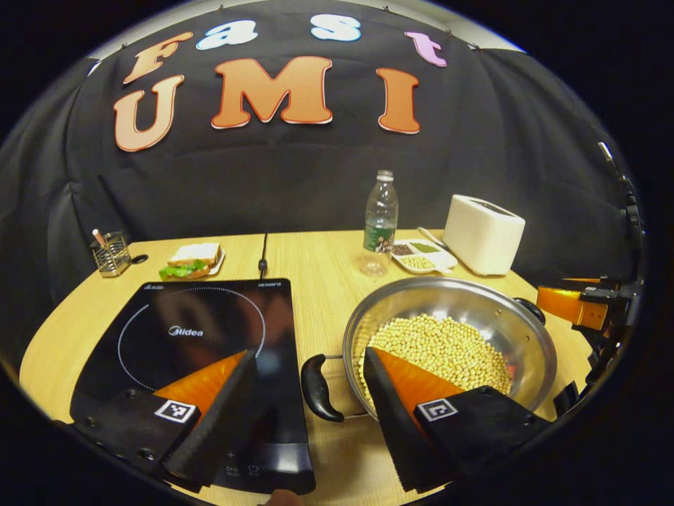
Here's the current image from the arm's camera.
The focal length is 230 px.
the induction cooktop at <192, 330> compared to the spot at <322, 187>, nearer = The induction cooktop at <192, 330>.
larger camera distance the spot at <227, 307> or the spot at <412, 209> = The spot at <412, 209>.
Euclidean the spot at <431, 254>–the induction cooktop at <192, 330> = 53.7 cm.
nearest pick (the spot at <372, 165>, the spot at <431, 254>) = The spot at <431, 254>.
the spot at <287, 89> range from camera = 48.2 cm.
